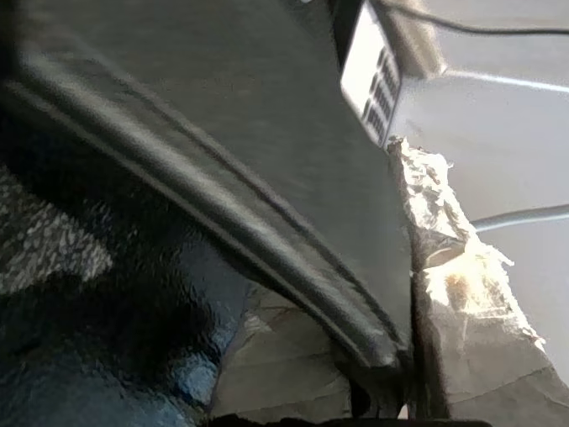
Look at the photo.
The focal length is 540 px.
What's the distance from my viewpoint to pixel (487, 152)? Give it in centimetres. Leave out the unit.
51.9
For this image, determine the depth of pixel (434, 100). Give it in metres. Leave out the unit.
0.548
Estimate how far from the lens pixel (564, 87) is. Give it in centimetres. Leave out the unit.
48.9
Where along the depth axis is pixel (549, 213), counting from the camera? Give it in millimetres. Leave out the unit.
490
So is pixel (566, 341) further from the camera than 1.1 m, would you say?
No.
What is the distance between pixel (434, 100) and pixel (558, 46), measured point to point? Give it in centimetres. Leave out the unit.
15.4
